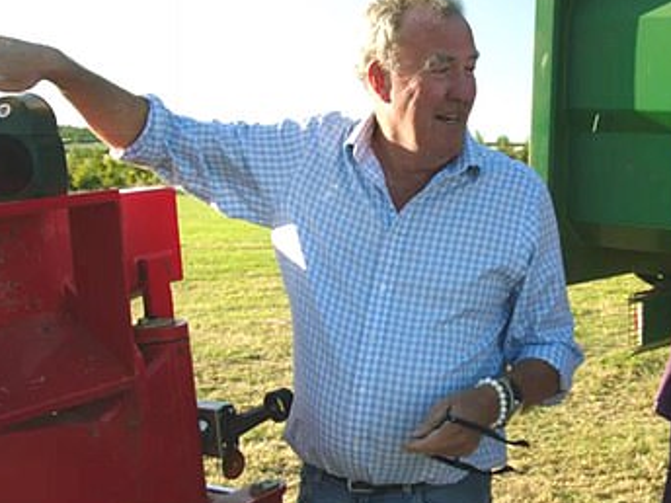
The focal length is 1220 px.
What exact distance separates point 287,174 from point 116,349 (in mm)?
456

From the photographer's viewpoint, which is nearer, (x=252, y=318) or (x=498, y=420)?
(x=498, y=420)

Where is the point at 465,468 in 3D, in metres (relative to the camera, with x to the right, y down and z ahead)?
(0.23, 0.39, 2.20)

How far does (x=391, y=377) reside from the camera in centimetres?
216

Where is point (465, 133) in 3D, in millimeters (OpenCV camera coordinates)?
(237, -216, 2232)

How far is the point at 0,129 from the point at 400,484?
92 cm

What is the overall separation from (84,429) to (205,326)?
721 cm

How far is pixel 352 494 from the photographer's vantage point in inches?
89.0

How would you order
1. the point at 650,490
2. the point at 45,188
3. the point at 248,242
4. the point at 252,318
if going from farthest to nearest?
the point at 248,242 → the point at 252,318 → the point at 650,490 → the point at 45,188

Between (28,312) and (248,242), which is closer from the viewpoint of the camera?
(28,312)

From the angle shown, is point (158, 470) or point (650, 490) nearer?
point (158, 470)

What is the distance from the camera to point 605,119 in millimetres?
3528

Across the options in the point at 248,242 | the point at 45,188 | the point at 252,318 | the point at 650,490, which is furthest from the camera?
the point at 248,242

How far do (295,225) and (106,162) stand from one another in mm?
628

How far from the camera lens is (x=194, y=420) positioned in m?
2.40

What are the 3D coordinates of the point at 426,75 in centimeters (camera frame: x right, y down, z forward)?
(16, -31, 216)

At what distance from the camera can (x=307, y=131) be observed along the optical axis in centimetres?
237

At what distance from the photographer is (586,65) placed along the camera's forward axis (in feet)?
11.7

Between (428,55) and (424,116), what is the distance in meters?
0.11

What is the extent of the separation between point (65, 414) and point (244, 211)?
524 millimetres

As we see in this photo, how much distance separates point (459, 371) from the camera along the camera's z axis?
7.19ft

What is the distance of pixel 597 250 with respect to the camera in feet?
12.6

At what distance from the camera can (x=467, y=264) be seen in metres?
2.18
